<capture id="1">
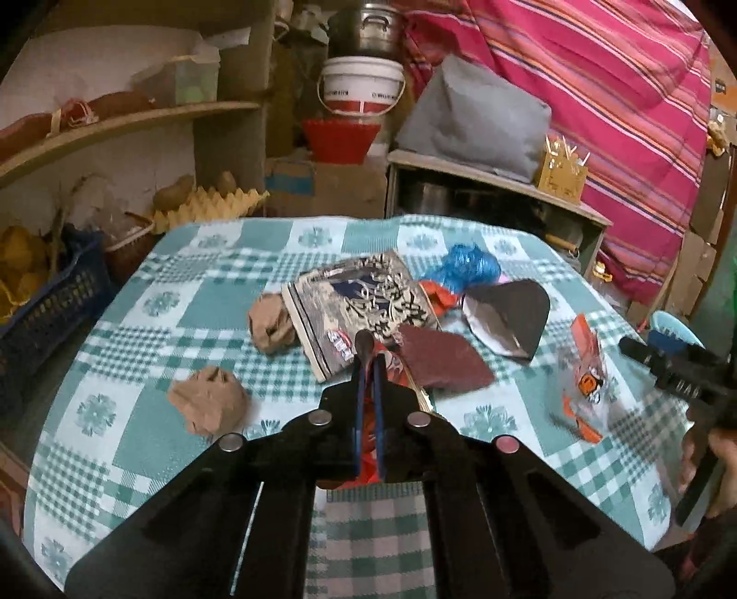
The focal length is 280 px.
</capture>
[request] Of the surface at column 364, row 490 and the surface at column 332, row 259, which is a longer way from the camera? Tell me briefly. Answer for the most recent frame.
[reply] Farther: the surface at column 332, row 259
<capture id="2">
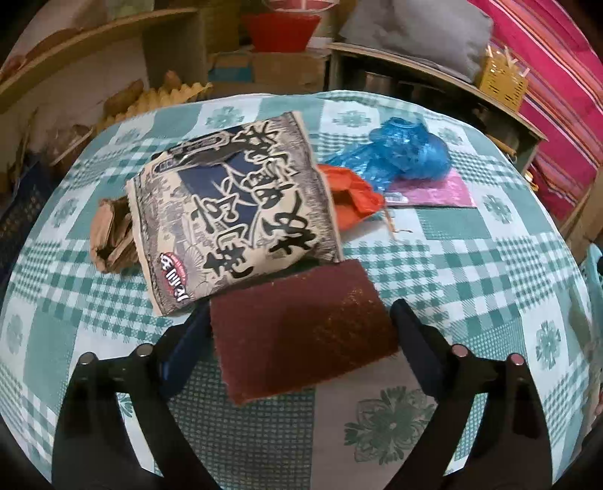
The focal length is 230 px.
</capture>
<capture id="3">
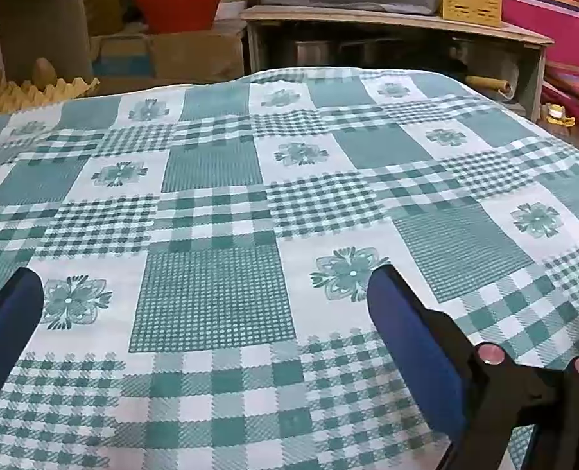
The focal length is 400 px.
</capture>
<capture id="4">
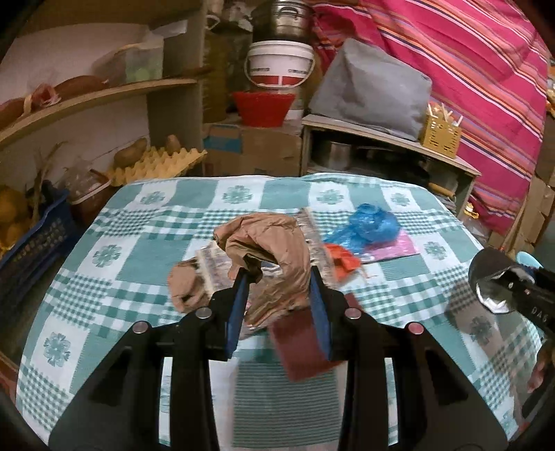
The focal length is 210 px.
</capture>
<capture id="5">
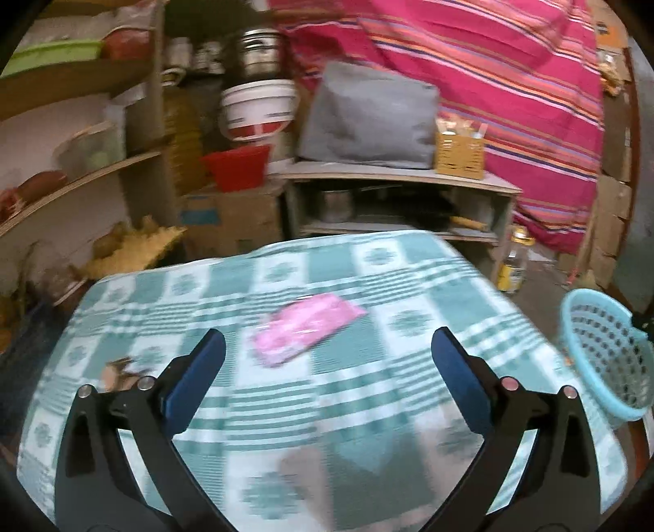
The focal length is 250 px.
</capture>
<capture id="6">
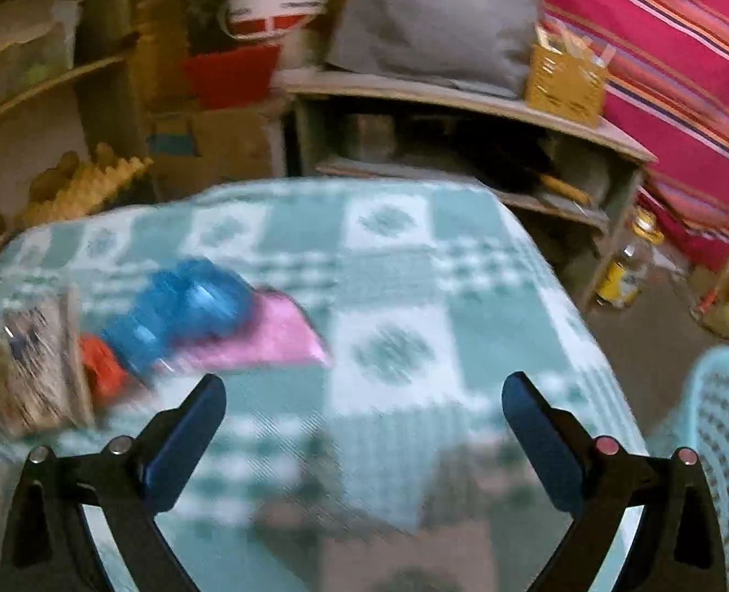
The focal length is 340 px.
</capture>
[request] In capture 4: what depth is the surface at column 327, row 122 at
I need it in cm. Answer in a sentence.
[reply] Its depth is about 70.9 cm.
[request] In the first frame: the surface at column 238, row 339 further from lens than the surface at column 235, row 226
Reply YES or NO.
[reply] NO
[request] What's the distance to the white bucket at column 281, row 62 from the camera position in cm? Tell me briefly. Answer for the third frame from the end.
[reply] 70.9 cm from the camera.
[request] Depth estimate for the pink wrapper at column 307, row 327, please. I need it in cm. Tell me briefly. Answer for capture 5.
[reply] Maybe 26.5 cm.
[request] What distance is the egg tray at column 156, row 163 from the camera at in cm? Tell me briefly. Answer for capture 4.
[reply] Roughly 59.1 cm.
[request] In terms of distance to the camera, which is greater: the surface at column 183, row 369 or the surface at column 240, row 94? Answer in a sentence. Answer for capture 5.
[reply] The farther one is the surface at column 240, row 94.
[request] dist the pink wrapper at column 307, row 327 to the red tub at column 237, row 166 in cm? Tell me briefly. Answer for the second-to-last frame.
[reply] Around 60.3 cm, point to point.
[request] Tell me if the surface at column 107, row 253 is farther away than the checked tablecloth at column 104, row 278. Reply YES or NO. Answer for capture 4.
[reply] YES
